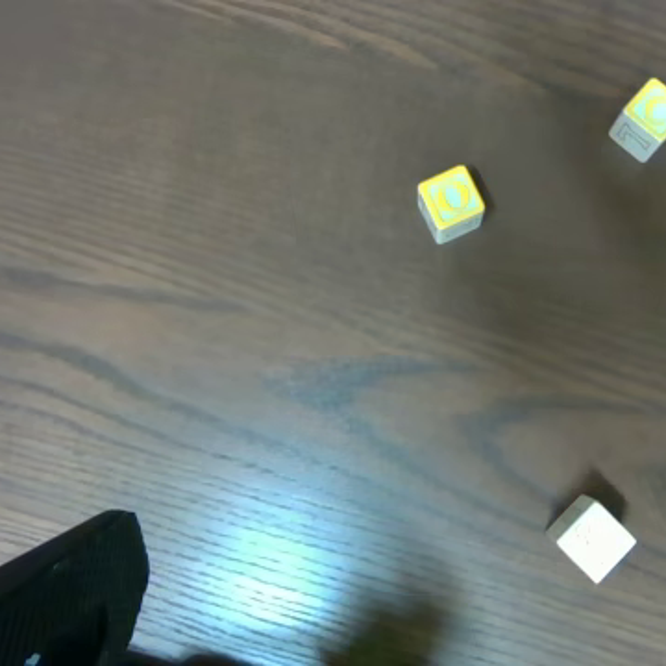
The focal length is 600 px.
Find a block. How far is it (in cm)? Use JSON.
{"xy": [587, 533], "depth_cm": 31.1}
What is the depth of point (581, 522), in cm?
31.1
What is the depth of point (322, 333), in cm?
35.7
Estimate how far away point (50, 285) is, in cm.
36.3
